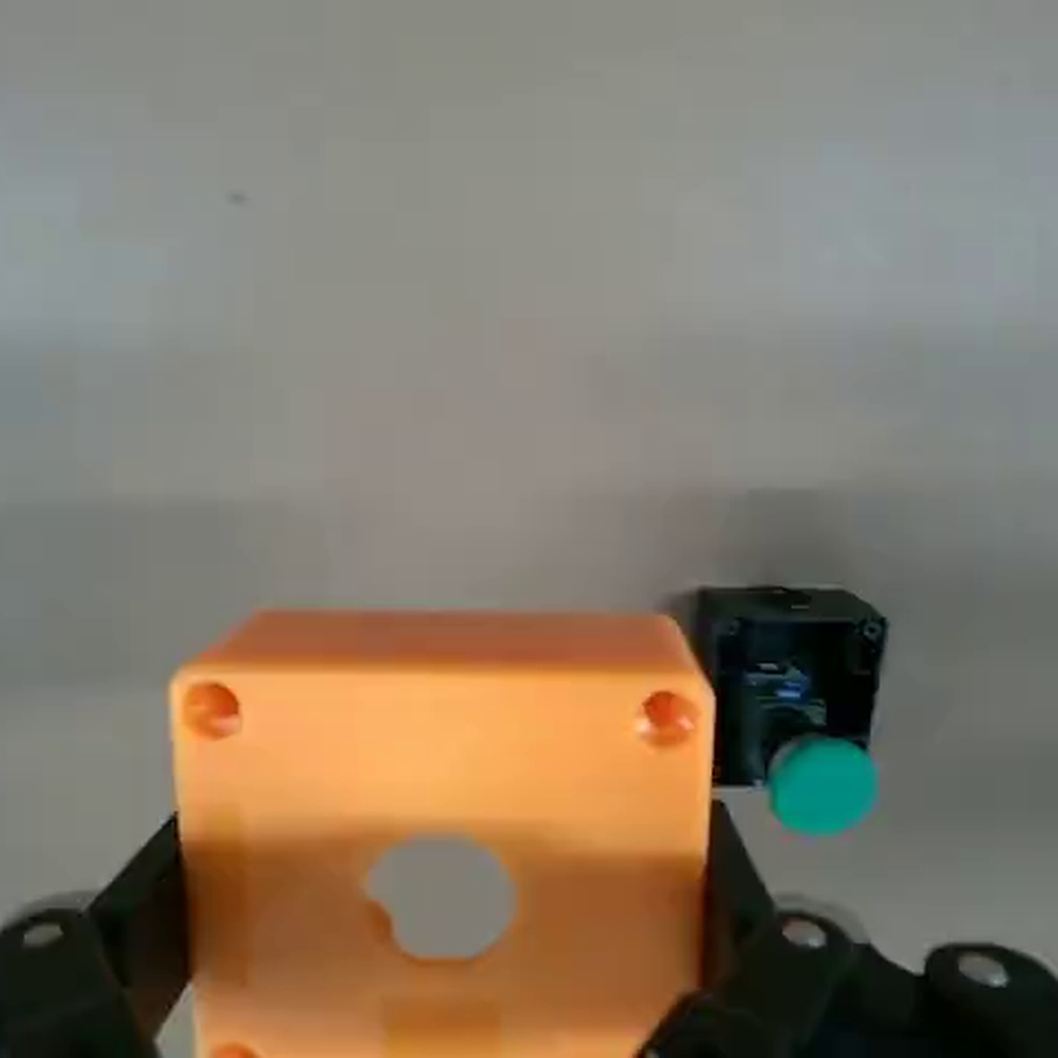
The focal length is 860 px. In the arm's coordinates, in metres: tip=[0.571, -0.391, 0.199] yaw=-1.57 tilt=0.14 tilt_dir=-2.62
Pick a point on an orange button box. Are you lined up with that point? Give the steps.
Orange button box: pixel (444, 761)
Spot straight below the gripper: (458, 818)
Gap right in the picture ≈ -0.001 m
Gap up in the picture ≈ 0.028 m
Picture right, in the arm's axes = (cos(yaw), sin(yaw)) = (cos(-1.57), sin(-1.57)) = (0.001, -1.000)
Picture up, in the arm's axes = (-sin(yaw), cos(yaw)) = (1.000, 0.001)
Move = gap right × picture right + gap up × picture up = -0.001 × (0.001, -1.000) + 0.028 × (1.000, 0.001) = (0.028, 0.001) m
New position = tip + move = (0.571, -0.391) + (0.028, 0.001) = (0.599, -0.390) m
Distance to move = √(0.028² + 0.001²) = 0.028 m
Lined up (within 0.02 m)? 0.028 ≥ 0.02, so no
